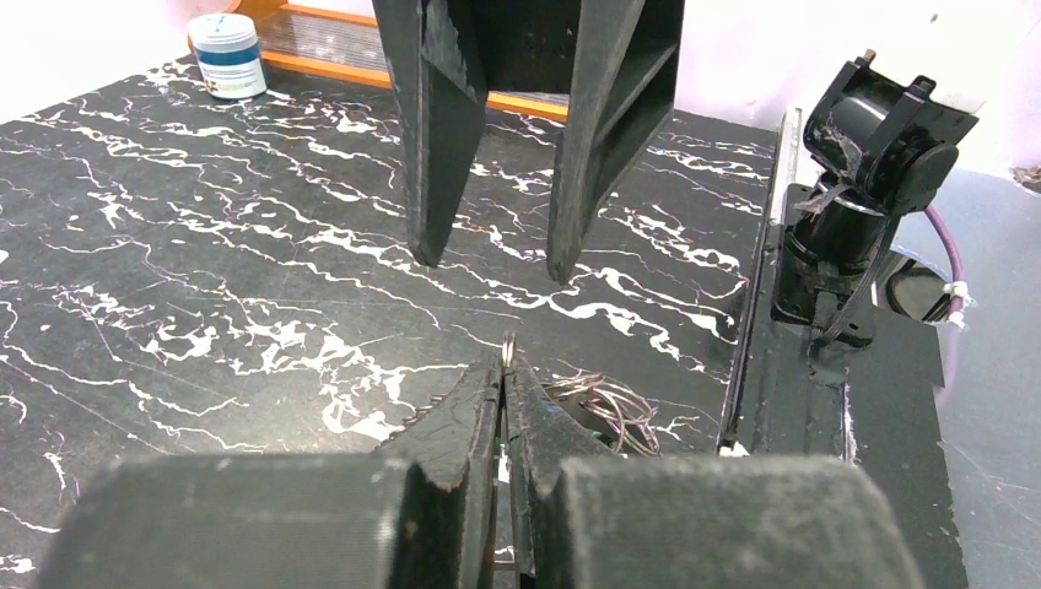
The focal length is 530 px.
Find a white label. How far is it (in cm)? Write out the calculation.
Location: (232, 80)
Endpoints: (205, 81), (263, 78)
Span in pixels = √((263 − 205)² + (81 − 78)²) = 58 px
Real span ≈ 6.0 cm
Depth = focal length × real span / span in pixels = 530 × 6.0 / 58 = 54.8 cm
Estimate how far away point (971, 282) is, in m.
0.43
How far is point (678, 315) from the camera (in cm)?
38.4
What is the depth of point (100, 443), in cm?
28.3
